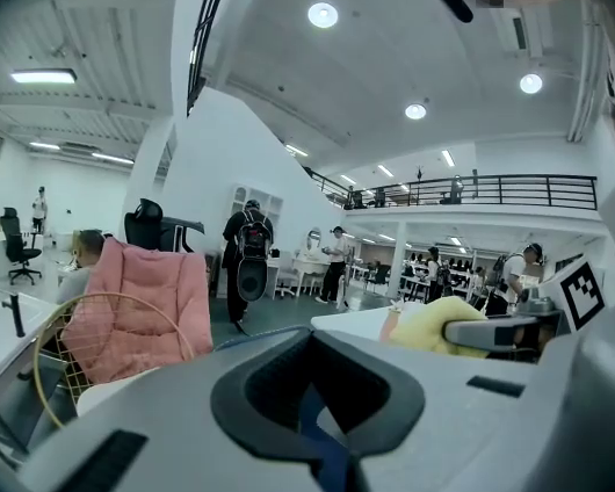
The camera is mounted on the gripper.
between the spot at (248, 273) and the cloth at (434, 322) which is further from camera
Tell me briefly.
I'd go with the spot at (248, 273).
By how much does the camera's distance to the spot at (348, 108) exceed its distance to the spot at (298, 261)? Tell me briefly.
Close to 1.33 meters.
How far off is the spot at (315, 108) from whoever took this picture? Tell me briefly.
5.48 meters.
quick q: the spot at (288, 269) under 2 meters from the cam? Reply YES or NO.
NO
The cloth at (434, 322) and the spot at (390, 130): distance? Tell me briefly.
Best guess: 7.60 meters.
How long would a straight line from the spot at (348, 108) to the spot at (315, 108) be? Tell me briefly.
Looks like 1.25 meters.
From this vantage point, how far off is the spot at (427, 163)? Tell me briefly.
Estimated at 6.34 meters.
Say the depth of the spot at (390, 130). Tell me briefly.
About 5.51 meters from the camera.
